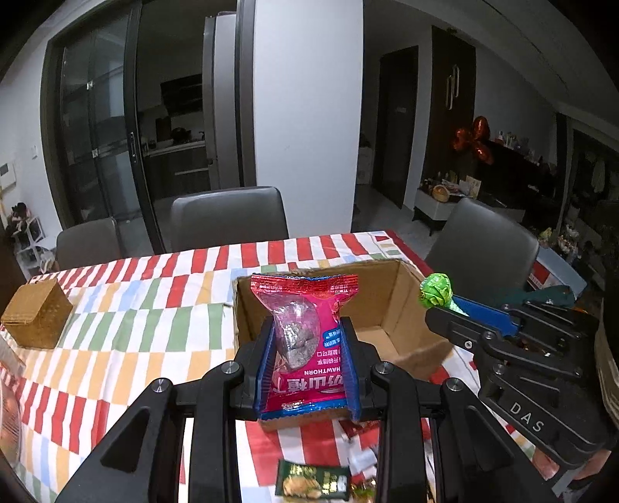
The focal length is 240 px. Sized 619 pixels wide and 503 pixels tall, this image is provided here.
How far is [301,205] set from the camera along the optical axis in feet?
4.593

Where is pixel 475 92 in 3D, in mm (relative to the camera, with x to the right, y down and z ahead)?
(1889, -1912, 1613)

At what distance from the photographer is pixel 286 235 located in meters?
0.735

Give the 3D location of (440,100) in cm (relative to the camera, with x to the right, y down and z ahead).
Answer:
(134.3, -162.6, 168.3)

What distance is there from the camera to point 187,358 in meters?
0.333

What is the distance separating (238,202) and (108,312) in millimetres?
485

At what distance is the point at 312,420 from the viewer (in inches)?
9.60

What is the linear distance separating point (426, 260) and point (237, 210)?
71.2 centimetres

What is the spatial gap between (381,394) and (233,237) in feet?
2.260

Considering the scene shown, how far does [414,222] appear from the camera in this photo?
2438 mm

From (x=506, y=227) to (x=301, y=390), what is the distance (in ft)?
2.653

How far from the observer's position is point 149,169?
2603mm

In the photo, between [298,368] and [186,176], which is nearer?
[298,368]

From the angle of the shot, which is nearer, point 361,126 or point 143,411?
point 143,411

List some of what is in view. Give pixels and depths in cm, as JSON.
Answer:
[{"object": "red packet", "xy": [306, 348], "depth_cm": 9.8}]

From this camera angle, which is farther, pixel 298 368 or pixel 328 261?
pixel 328 261

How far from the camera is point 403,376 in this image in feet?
0.234

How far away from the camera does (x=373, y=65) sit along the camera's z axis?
2396 millimetres
